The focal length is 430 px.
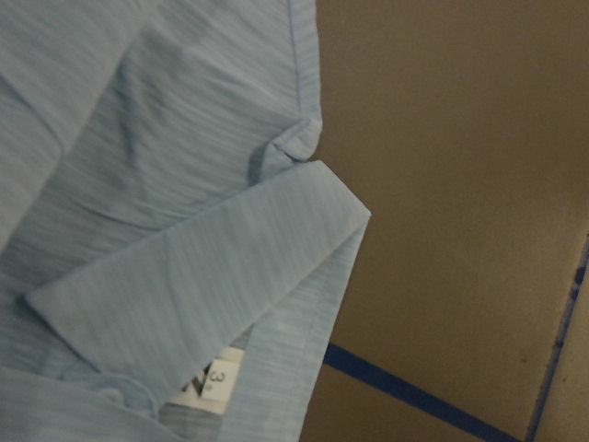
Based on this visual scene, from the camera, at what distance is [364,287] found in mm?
208

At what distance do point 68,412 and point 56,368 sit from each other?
0.015 m

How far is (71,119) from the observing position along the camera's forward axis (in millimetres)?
129

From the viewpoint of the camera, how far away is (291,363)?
0.184 meters

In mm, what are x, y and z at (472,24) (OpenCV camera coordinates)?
(104, -115, 250)

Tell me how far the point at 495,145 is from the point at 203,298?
0.661 ft

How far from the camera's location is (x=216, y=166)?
168mm

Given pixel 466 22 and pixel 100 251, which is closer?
pixel 100 251

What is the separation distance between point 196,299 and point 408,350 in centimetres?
12.1

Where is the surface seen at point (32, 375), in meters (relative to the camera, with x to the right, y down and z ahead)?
(-0.083, 0.049, 0.133)

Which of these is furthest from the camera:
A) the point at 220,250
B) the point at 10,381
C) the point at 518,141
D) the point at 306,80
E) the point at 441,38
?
the point at 518,141

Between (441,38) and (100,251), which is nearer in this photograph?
(100,251)

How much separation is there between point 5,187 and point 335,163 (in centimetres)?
12.9

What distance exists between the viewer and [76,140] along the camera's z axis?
142mm

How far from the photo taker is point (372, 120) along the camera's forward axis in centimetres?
21.0

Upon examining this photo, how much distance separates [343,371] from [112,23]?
17.0cm

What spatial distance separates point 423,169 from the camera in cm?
23.0

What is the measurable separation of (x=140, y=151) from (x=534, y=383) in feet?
0.942

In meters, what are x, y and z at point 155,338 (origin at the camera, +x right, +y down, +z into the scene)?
(-0.051, 0.043, 0.154)

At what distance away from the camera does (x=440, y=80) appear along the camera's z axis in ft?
0.774

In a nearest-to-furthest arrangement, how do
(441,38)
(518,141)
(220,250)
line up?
1. (220,250)
2. (441,38)
3. (518,141)

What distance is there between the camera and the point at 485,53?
0.842 ft
